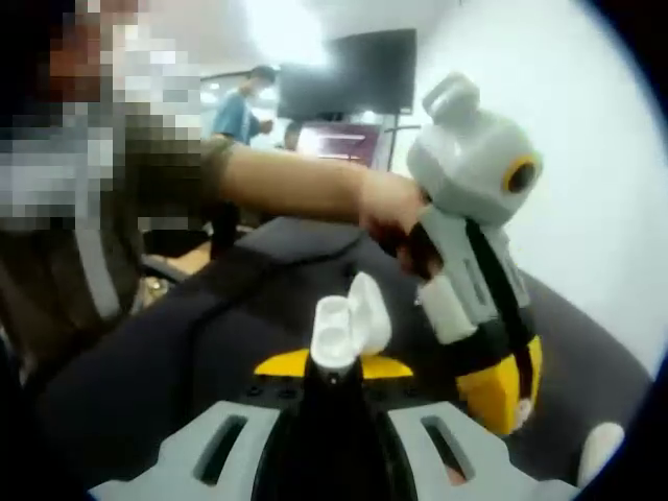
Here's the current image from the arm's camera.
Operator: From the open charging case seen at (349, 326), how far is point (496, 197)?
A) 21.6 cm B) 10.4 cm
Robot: B)
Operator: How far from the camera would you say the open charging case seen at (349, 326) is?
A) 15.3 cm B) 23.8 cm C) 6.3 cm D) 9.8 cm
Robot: D)
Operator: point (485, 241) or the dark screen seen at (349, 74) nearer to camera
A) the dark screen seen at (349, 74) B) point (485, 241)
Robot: B)
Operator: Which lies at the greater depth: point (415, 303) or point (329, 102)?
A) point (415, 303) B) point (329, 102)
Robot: B)
